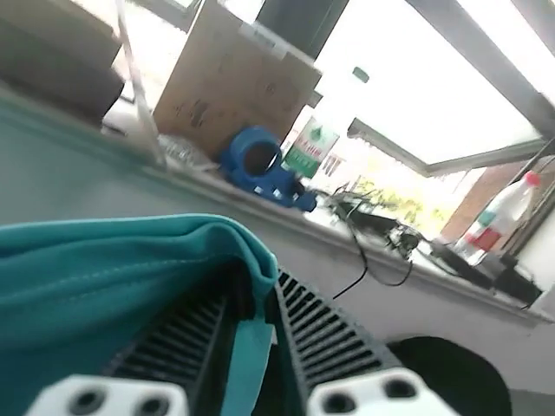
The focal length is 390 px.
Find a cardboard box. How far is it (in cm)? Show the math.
Location: (230, 81)
Opposite edges: (204, 149), (267, 30)
Span in pixels = √((267 − 204)² + (149 − 30)²) = 135 px
Physical span ≈ 24.1 cm
Distance from the camera = focal length × physical span / span in pixels = 390 × 24.1 / 135 = 69.6 cm
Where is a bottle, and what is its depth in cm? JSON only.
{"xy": [506, 217], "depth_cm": 117.0}
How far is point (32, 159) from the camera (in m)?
0.532
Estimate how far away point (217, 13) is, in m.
0.653
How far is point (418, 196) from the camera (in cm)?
178.1
